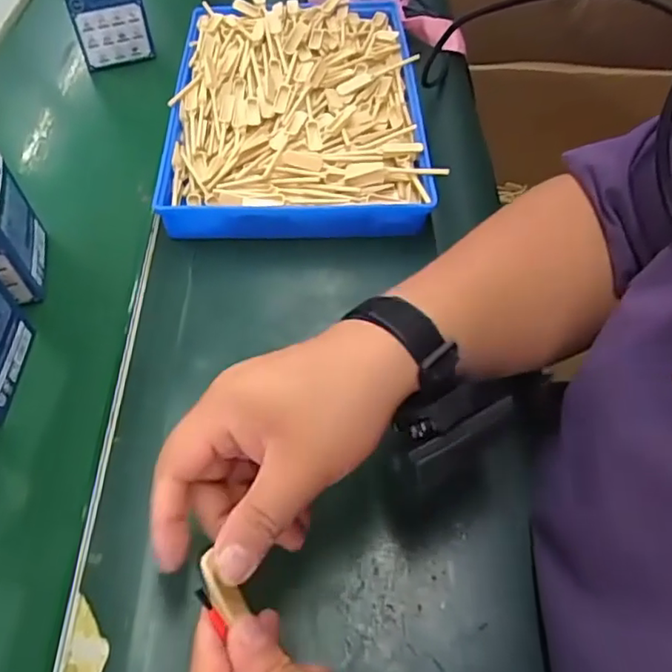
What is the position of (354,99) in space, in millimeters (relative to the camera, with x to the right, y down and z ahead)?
(17, -233, 555)

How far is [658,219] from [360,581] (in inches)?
10.54

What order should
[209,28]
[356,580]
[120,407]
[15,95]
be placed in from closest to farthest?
[356,580]
[120,407]
[209,28]
[15,95]

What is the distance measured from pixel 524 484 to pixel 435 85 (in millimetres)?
394

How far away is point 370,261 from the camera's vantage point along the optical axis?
0.492 m

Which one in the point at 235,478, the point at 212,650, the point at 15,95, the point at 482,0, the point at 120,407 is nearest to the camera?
the point at 212,650

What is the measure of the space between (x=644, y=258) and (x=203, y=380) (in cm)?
29.6

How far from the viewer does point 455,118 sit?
607 mm

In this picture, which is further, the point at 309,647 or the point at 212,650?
the point at 309,647

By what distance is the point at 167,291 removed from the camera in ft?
1.526

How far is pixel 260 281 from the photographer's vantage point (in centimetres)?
47.8

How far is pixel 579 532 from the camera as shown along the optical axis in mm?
338

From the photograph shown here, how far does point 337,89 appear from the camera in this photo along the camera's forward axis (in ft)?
1.813

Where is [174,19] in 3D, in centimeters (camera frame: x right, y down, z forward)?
(-28.4, -55.7, 94.4)

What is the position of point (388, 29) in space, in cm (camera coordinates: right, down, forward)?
(5.7, -33.5, 61.0)

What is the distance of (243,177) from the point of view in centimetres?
50.2

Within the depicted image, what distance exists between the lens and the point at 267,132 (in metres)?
0.520

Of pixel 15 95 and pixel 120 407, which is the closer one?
pixel 120 407

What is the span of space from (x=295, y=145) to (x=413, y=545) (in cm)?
33.4

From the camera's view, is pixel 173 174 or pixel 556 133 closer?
pixel 173 174

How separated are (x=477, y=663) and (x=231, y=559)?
0.165 metres

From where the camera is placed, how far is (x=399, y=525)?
1.288ft
